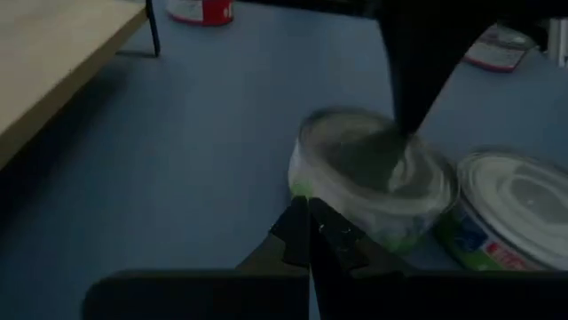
The camera sees the spot at (335, 138) at a depth of 6.1 inches.
The distance separating the spot at (509, 188) and the spot at (302, 146) is roughly 4.6 inches.
Along the camera's viewing axis, the spot at (457, 56) is 6.0 inches out.
